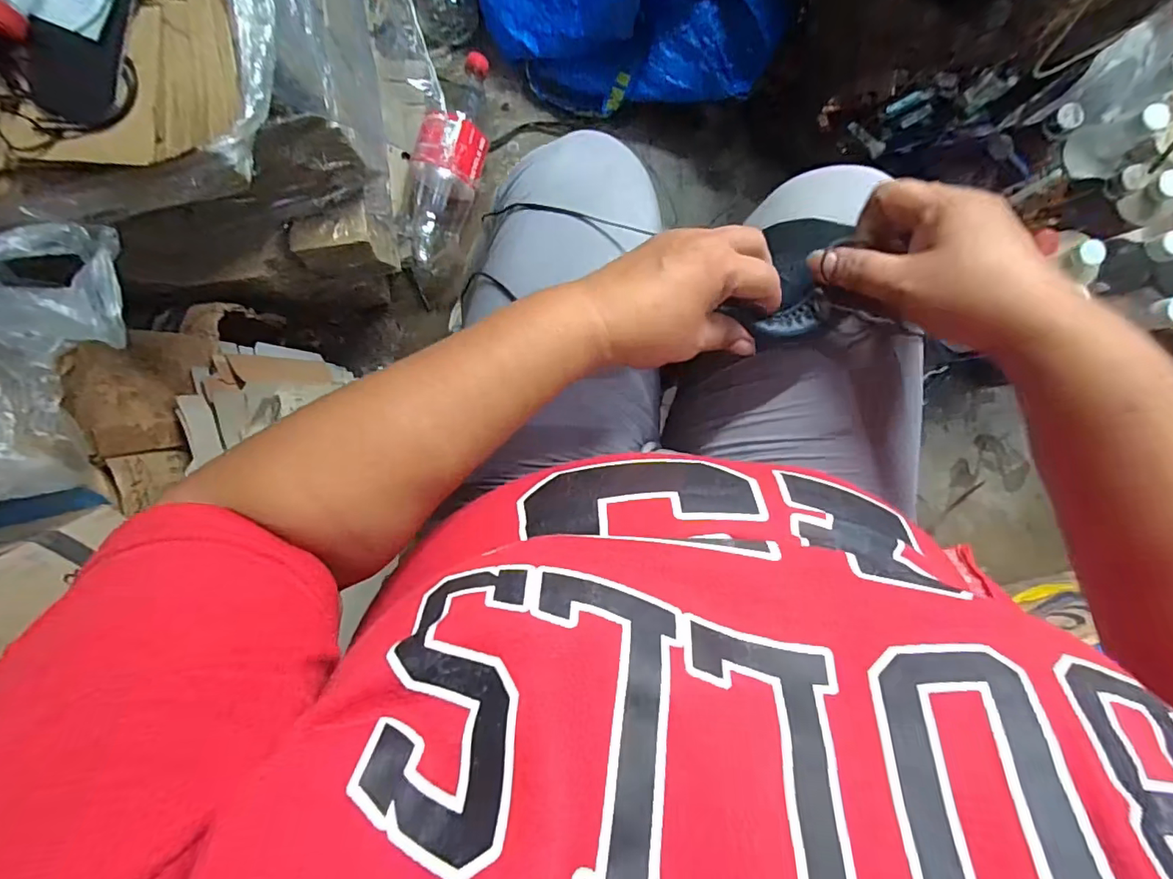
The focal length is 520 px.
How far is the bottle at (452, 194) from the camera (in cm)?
72.7
